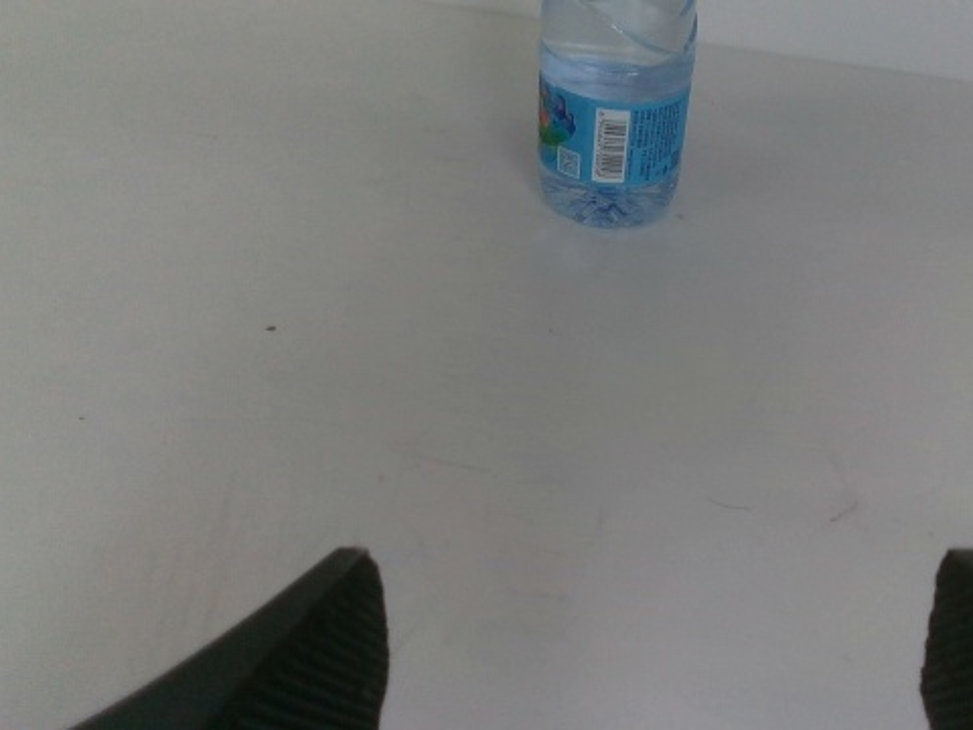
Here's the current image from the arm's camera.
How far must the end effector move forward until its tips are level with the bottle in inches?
11.0
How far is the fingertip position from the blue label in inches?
11.0
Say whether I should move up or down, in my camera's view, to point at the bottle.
up
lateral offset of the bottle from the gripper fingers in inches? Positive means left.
+0.3
